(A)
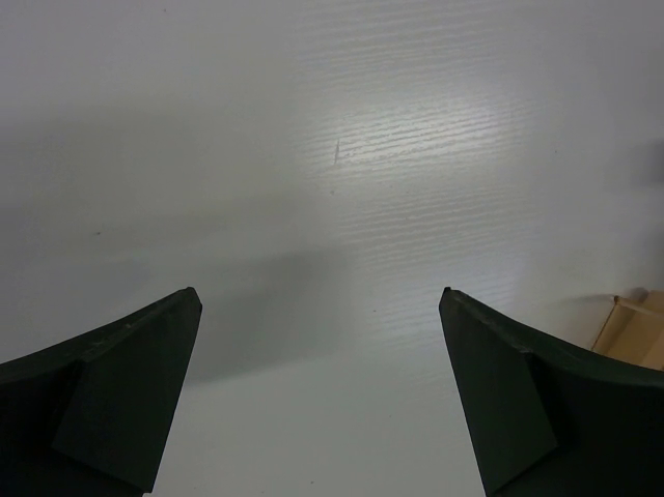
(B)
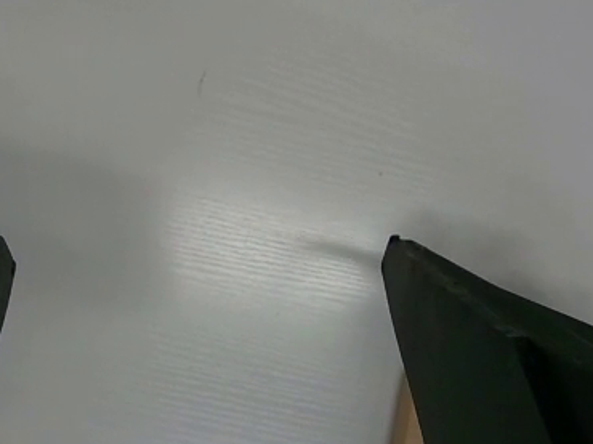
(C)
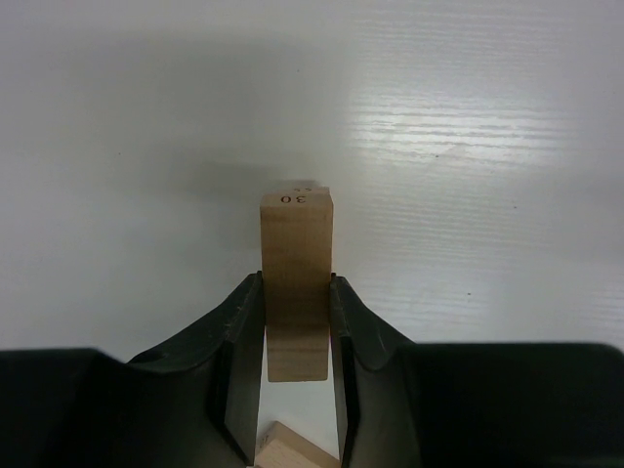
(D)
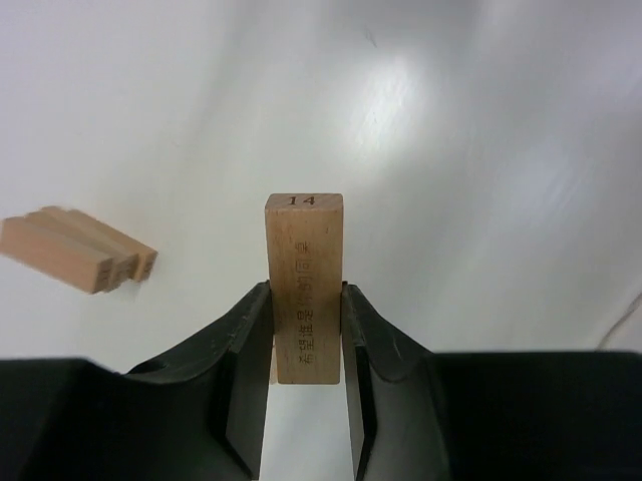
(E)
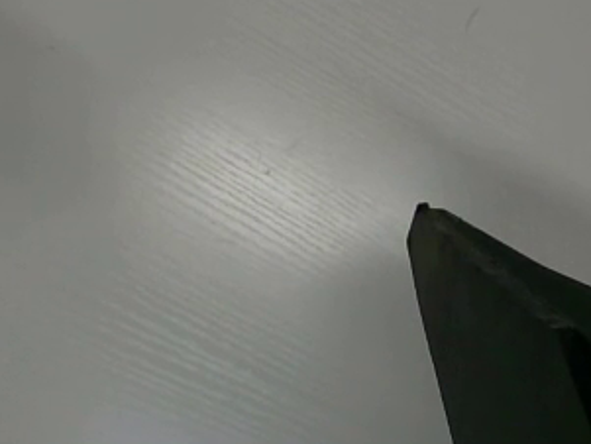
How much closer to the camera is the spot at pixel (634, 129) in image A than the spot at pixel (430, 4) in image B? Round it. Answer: 16 centimeters.
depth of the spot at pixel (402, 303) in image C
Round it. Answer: 22 centimeters.
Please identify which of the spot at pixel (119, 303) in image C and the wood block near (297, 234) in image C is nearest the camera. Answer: The wood block near (297, 234) in image C.
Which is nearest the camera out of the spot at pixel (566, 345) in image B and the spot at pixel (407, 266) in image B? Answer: The spot at pixel (566, 345) in image B.
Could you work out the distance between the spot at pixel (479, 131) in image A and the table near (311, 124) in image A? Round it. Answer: 9 centimeters.
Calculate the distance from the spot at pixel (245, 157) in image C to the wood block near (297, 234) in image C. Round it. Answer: 8 centimeters.
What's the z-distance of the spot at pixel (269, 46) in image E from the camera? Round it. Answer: 36 centimeters.
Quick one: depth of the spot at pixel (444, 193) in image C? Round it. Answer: 20 centimeters.
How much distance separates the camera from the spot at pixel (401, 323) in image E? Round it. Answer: 41 centimeters.
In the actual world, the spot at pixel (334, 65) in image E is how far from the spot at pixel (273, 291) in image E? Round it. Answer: 12 centimeters.
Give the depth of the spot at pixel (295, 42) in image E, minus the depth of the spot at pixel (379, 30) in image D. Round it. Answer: 11 centimeters.
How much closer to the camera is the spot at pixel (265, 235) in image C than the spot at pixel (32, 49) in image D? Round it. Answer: 16 centimeters.
